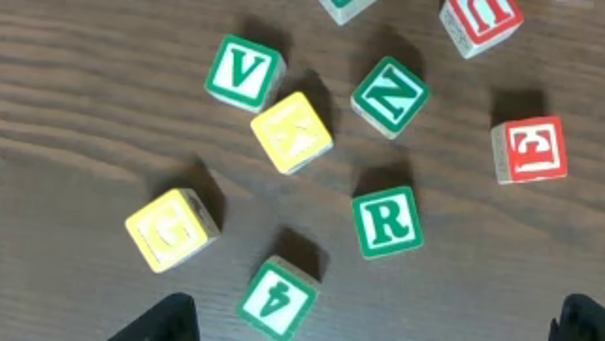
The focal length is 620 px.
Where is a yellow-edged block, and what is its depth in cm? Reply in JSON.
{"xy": [289, 130], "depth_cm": 30.0}
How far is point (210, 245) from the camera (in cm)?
32.1
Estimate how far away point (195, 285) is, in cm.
31.8
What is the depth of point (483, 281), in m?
0.32
